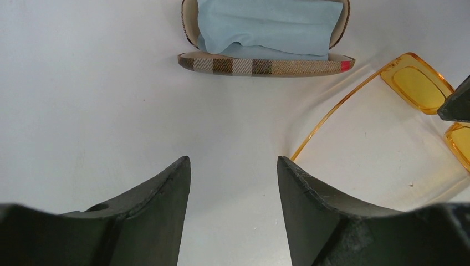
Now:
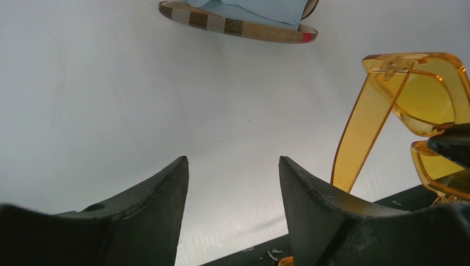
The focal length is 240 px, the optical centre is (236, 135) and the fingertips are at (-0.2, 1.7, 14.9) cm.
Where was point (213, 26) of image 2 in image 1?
[240, 70]
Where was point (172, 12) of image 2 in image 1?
[193, 62]
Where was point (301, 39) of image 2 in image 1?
[339, 68]
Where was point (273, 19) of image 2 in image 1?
[299, 53]
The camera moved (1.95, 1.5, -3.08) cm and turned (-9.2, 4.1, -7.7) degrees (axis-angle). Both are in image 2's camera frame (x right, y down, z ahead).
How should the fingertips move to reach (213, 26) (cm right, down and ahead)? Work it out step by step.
Match in image 1: (240, 70)
Lens distortion: small
Without the rotation = (240, 70) rotated by (9.2, -4.1, 7.7) degrees = (234, 26)
Shift in x = 234 − 213 = 21 px
Pixels from centre = 234 − 236 = -2 px
Depth = (focal length × move right − pixels from centre × move ahead) / shift = (240 × 1.95 − (-2) × (-3.08)) / 21 = (468 − 6.16) / 21 = 461.84 / 21 = 22.0 cm
Right of the camera = (x − centre x) × depth / focal length = (213 − 236) × 22.0 / 240 = -2.1 cm
Down from the camera = (y − centre y) × depth / focal length = (26 − 135) × 22.0 / 240 = -10.0 cm
Offset = (right, down, depth) − fingertips = (-2.1, -10.0, 22.0) − (-0.2, 1.7, 14.9) = (-1.9, -11.7, 7.1) cm
Between the fingers? no
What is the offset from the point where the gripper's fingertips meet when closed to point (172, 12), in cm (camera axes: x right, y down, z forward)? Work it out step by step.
Match in image 1: (193, 62)
Lens distortion: small, but the point shifts too little to triangulate reliably
Depth ≈ 21.5 cm
Right of the camera ≈ -5.9 cm
Down from the camera ≈ -11.1 cm
Offset = (right, down, depth) − fingertips = (-5.9, -11.1, 21.5) − (-0.2, 1.7, 14.9) = (-5.7, -12.8, 6.6) cm
Between the fingers? no
